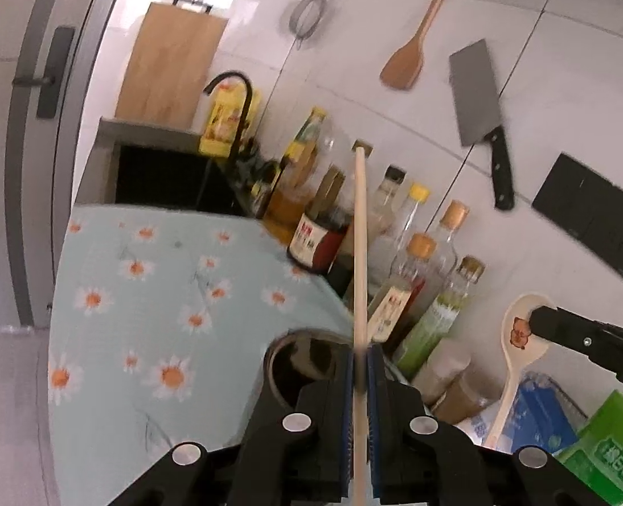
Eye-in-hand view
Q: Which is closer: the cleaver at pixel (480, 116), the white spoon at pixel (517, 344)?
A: The white spoon.
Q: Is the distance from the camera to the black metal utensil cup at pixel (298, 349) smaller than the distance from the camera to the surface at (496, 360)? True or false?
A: True.
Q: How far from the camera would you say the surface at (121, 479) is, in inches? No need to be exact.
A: Approximately 9 inches.
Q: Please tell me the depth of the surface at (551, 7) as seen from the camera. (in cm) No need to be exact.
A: Approximately 35 centimetres.
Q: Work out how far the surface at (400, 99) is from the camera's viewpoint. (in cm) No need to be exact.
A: Approximately 62 centimetres.
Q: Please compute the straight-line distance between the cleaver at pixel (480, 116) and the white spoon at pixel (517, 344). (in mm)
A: Approximately 406 millimetres.
